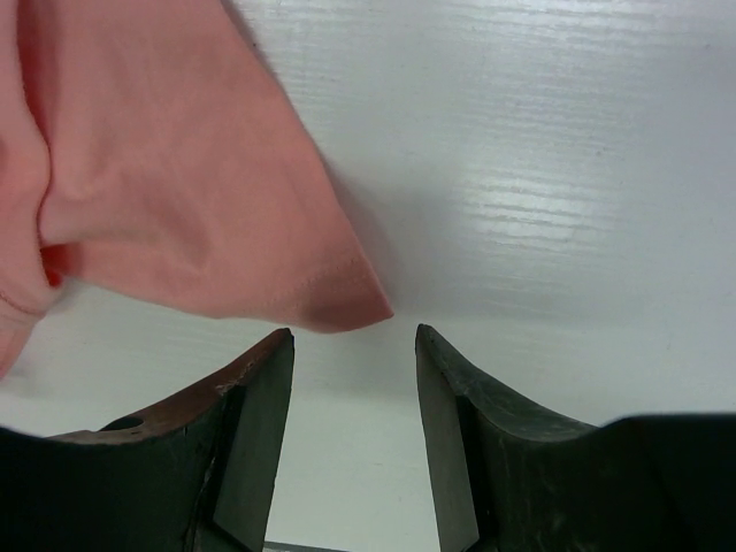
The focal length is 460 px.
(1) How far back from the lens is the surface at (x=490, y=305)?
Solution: 0.176 m
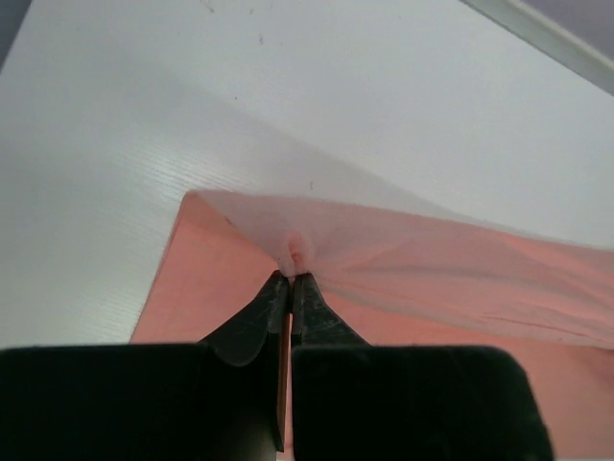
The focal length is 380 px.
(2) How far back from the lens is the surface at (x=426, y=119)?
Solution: 0.377 m
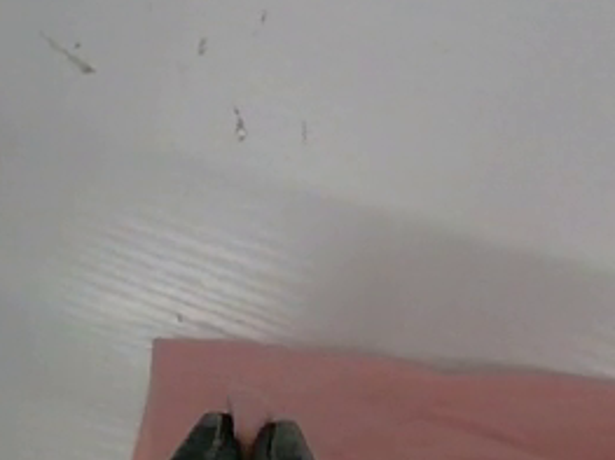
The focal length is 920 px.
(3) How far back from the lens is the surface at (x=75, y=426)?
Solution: 0.267 m
